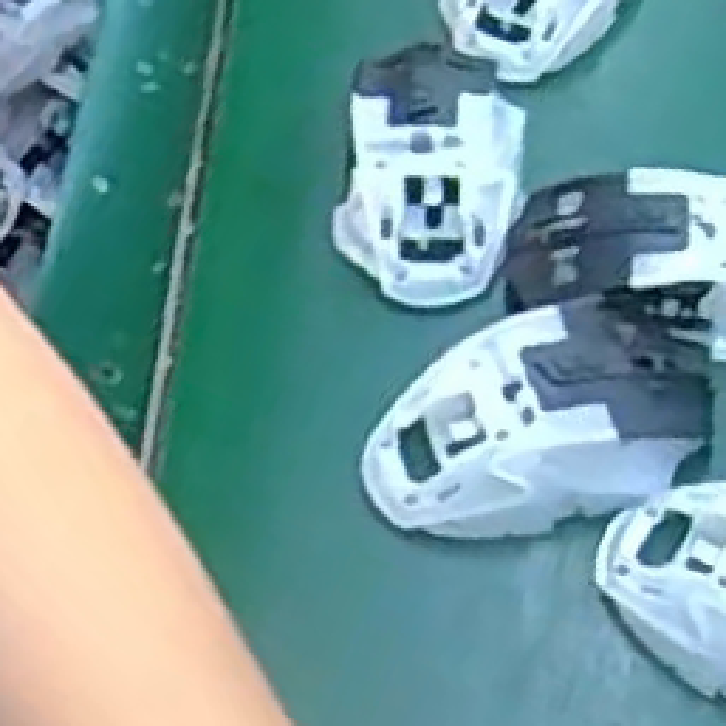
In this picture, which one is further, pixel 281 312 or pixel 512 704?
pixel 281 312

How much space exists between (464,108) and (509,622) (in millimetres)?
190

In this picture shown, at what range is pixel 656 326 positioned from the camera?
0.578 meters

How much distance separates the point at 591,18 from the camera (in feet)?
2.211

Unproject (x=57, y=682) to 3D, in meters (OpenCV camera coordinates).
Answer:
(-0.058, 0.061, 0.329)

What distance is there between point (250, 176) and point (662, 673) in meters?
0.278

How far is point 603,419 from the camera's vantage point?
0.538 m

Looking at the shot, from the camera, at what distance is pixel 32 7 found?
1.059 m

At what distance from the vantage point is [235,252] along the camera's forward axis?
67.1cm

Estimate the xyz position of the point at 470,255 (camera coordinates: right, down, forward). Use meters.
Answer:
(0.038, -0.038, 0.605)

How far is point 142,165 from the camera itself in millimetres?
651

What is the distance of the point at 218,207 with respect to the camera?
2.243 ft

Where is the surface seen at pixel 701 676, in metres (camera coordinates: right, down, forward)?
(0.102, 0.094, 0.509)

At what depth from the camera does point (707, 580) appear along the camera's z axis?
508 millimetres

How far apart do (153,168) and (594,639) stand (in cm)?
25.2

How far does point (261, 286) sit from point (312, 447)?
8.4 cm

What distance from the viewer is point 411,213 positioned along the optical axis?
0.610 metres

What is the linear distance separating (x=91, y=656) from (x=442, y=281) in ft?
0.982

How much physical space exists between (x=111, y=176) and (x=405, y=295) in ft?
0.421

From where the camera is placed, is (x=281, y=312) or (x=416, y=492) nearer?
(x=416, y=492)
